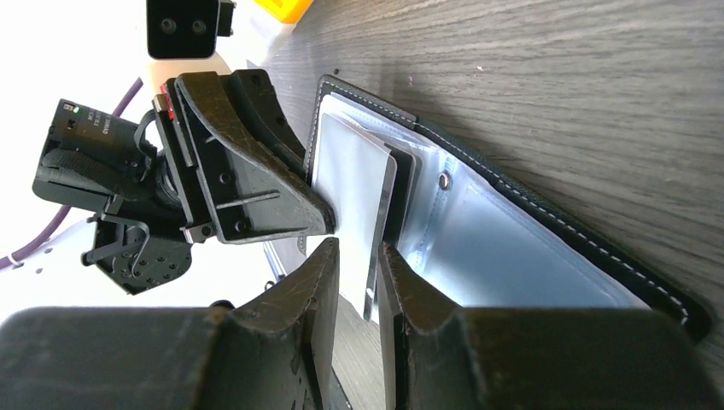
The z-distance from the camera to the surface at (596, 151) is 4 in.
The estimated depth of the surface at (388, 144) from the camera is 5 in.
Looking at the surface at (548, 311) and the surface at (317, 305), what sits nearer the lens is the surface at (548, 311).
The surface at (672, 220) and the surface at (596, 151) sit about 1 in from each other.
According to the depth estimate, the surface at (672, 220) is 3 in from the camera.
